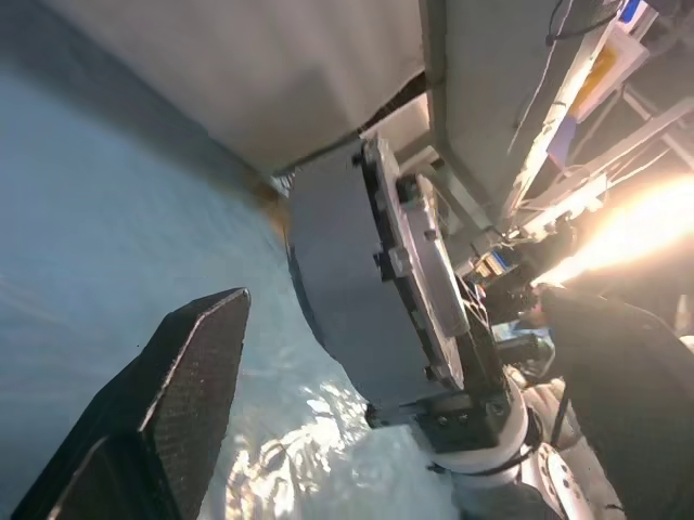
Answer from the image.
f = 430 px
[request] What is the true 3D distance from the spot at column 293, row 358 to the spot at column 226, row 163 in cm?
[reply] I get 49.9 centimeters.
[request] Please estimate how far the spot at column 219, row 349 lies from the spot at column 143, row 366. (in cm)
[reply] Roughly 2.0 centimeters.
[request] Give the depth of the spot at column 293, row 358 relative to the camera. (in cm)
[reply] I'd say 49.9 centimeters.
